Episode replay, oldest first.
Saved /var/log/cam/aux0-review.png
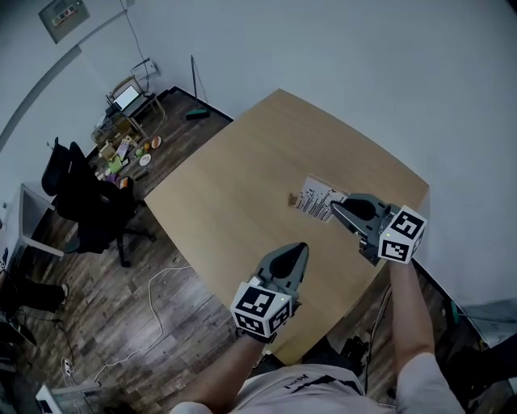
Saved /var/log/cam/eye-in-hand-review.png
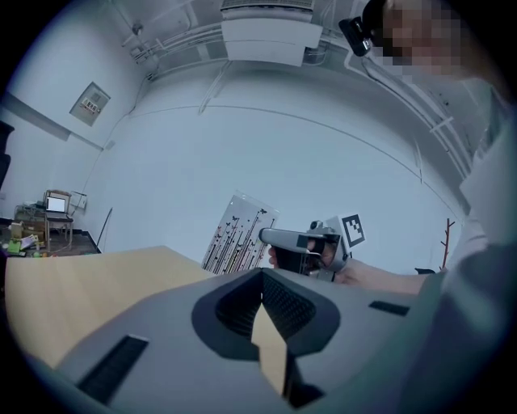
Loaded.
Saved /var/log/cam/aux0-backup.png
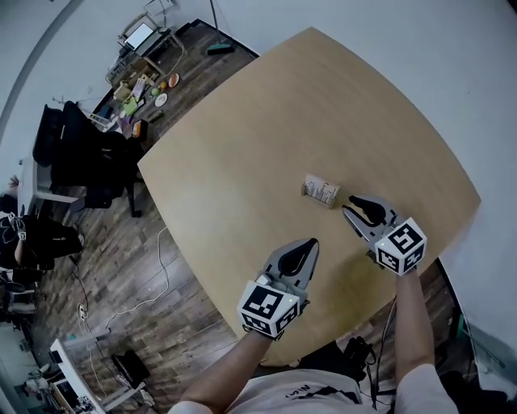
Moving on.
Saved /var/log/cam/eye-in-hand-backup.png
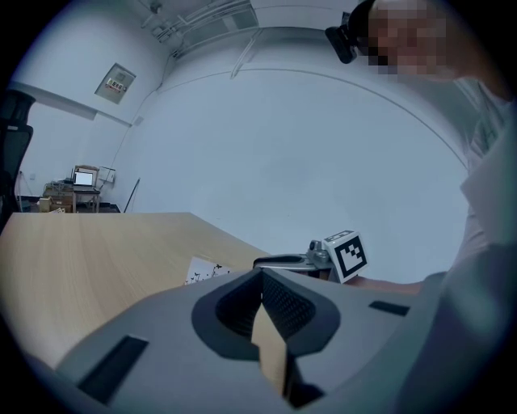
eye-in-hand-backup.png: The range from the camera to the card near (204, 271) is 10.3 in.
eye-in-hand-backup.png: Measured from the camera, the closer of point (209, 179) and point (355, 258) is point (355, 258).
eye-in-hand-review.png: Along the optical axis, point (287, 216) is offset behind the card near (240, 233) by 22.9 in.
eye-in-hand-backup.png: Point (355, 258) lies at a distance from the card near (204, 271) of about 12.4 in.
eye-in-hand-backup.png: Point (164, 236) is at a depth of 17.2 in.
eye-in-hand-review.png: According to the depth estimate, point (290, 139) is 33.0 in from the camera.
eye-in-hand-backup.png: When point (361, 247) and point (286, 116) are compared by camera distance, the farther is point (286, 116).
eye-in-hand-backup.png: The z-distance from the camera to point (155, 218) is 20.7 in.
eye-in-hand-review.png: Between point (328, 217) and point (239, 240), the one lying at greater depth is point (328, 217).
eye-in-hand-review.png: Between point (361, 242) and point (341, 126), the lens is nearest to point (361, 242).
